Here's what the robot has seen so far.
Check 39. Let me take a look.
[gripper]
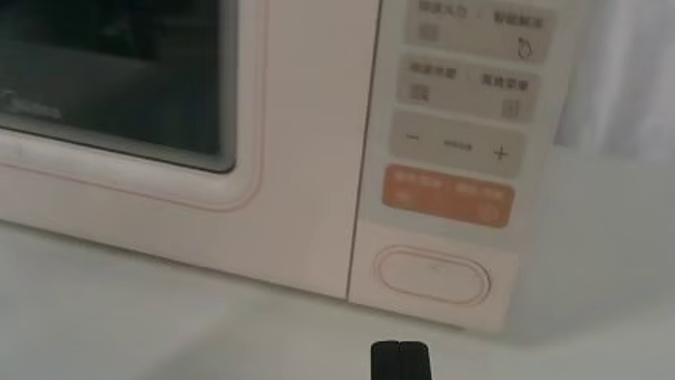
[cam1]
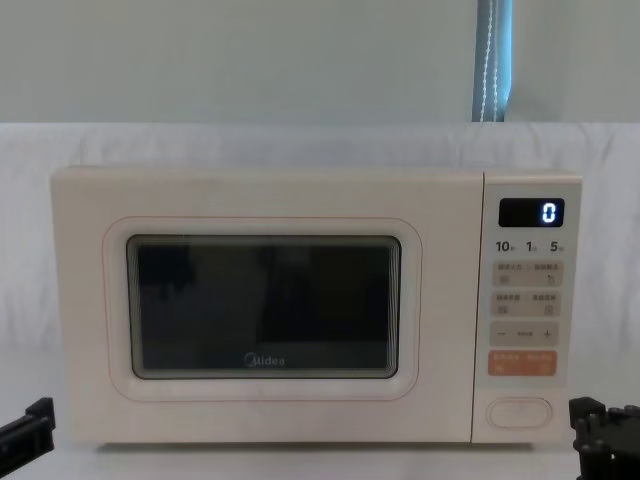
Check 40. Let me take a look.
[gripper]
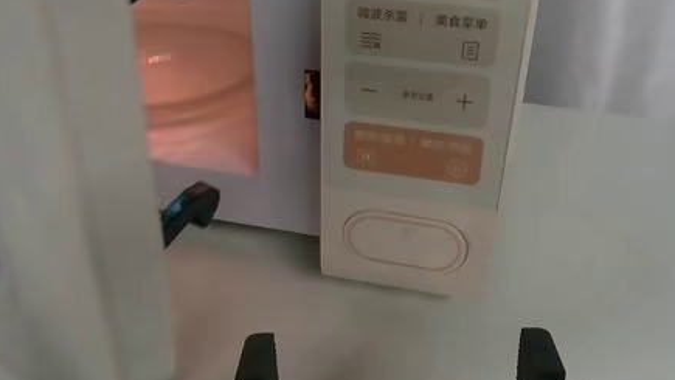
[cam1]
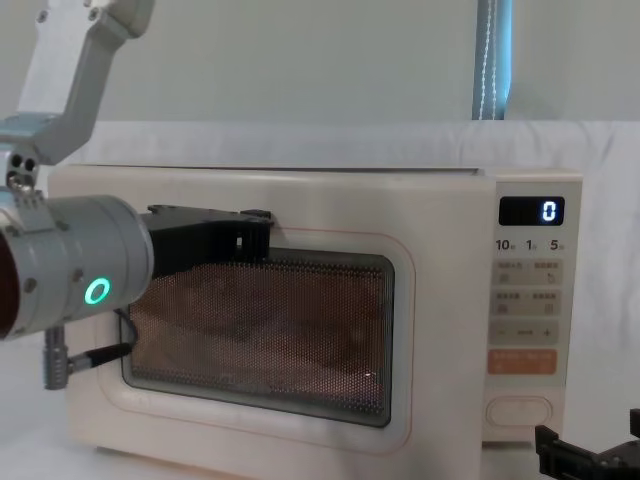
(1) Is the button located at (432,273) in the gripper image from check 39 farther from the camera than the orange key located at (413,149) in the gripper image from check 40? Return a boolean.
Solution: true
